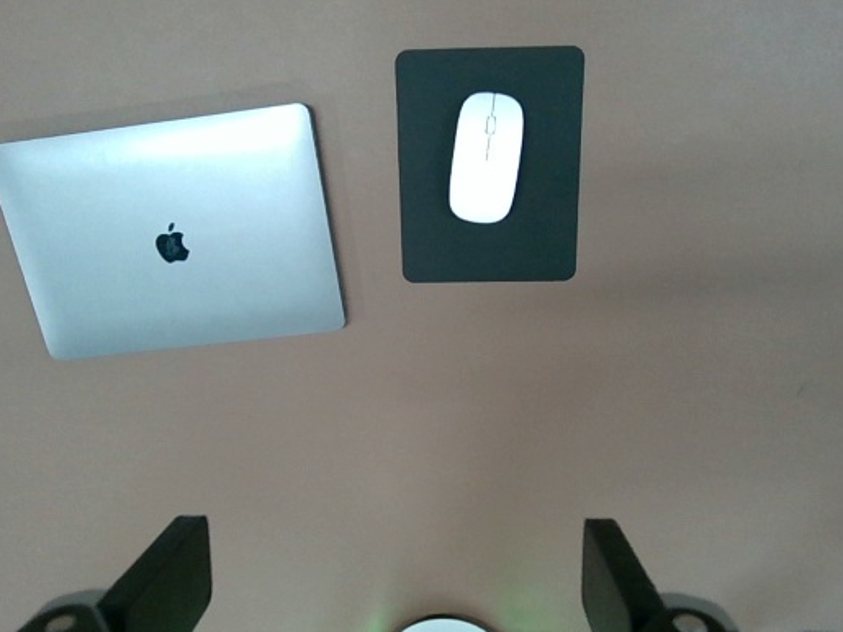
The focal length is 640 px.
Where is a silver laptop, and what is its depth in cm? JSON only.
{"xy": [166, 234], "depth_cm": 59.5}
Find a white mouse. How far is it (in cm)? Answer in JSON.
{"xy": [490, 128], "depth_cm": 54.2}
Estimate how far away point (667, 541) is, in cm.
69.4
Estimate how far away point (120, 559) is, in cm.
71.6
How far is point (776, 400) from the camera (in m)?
0.64
